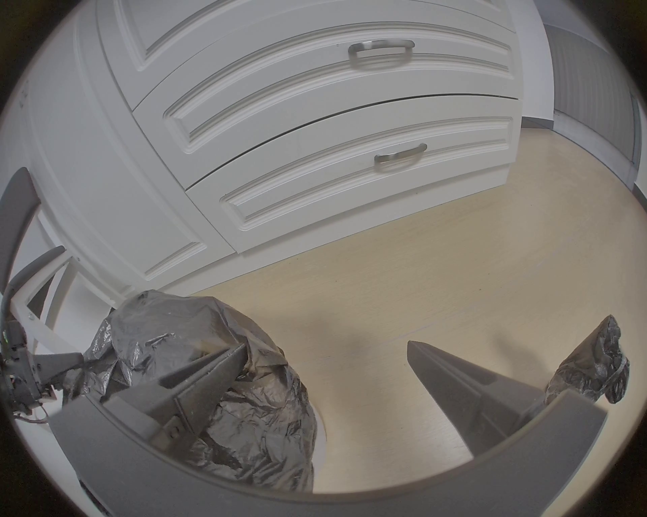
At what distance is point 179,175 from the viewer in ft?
0.779

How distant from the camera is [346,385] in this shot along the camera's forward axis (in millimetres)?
230

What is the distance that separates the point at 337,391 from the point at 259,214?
0.344 metres

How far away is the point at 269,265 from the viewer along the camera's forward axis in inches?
17.80

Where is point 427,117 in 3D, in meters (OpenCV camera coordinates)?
(0.187, -0.254, 0.229)

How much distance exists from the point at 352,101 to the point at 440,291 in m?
0.345

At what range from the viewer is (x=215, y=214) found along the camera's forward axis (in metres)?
0.308

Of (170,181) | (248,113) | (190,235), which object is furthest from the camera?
(190,235)

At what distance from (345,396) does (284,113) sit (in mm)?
435

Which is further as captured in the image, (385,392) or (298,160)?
(298,160)

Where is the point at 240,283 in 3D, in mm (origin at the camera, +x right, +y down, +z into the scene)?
(-227, 66, 448)

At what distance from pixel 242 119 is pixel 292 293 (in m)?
0.336

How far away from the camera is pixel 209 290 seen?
0.470 meters

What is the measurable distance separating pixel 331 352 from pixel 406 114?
0.424 metres

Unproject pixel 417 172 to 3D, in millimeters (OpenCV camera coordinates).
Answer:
(192, -177, 309)

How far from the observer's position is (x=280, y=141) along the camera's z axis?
0.787 ft

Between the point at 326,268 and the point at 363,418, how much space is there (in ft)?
0.946

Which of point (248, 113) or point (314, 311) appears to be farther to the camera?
point (314, 311)

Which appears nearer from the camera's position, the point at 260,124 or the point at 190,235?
the point at 260,124

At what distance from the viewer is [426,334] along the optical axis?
0.238 metres

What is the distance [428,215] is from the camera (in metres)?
0.382

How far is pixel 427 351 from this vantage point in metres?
0.075

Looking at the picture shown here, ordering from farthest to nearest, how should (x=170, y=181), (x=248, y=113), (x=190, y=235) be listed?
(x=190, y=235) > (x=170, y=181) > (x=248, y=113)
